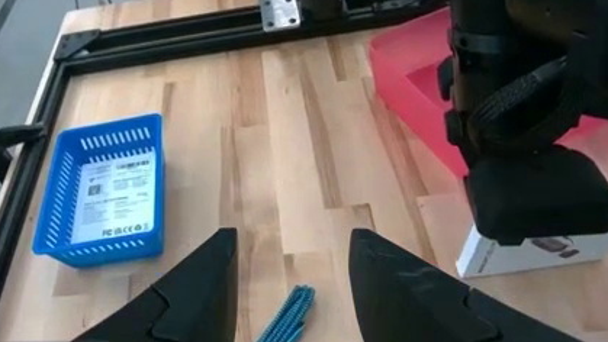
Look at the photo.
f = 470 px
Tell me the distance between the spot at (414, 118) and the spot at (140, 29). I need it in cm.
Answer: The distance is about 42.6 cm.
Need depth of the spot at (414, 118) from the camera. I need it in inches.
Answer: I'd estimate 20.0 in.
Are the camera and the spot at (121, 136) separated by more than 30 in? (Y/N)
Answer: N
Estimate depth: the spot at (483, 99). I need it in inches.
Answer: 11.2 in from the camera.
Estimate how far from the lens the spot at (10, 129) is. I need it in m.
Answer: It's roughly 0.524 m from the lens.
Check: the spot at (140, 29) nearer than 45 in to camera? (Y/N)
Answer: Y
